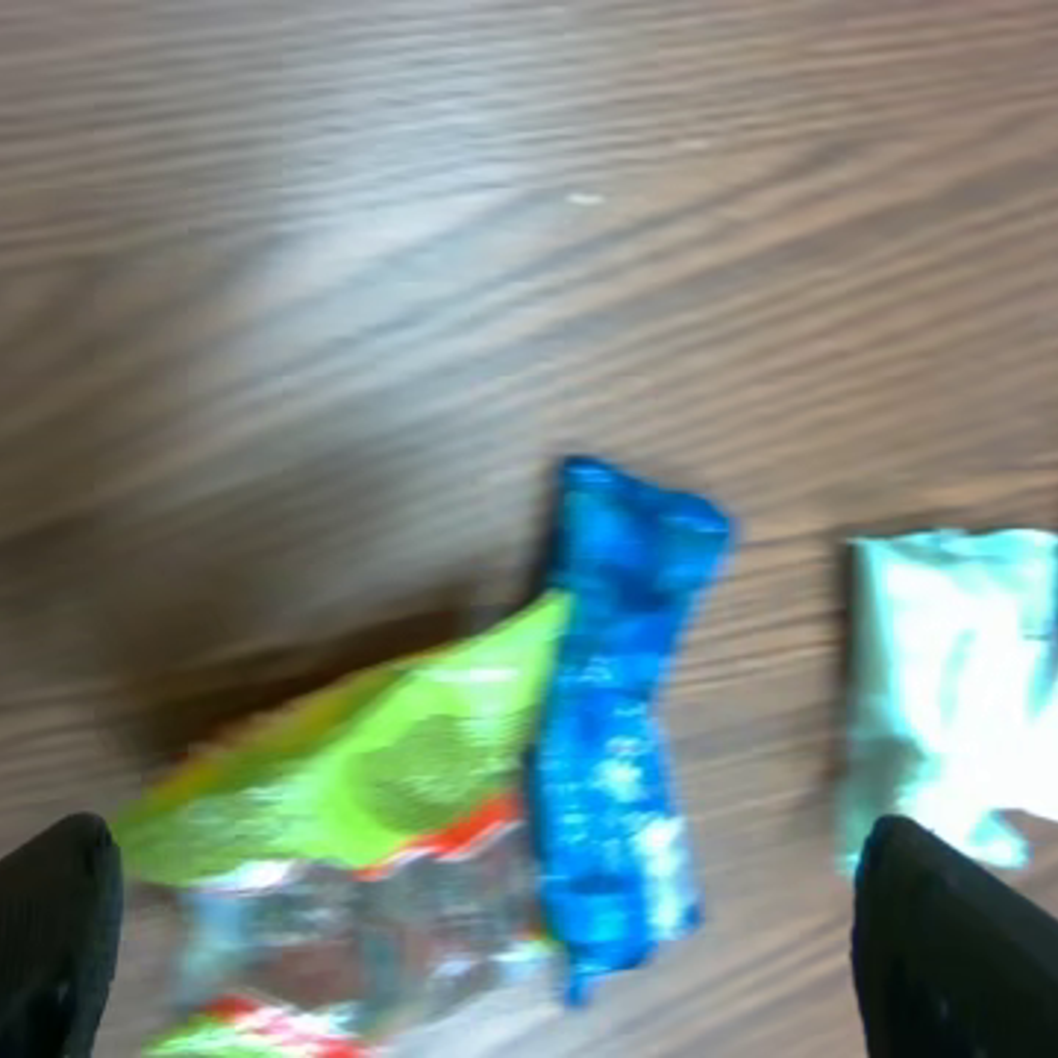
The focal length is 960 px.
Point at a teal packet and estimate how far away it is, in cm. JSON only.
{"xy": [956, 606], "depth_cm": 31.3}
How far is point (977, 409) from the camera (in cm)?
33.8
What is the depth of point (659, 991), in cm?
36.4
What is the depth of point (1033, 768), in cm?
36.0
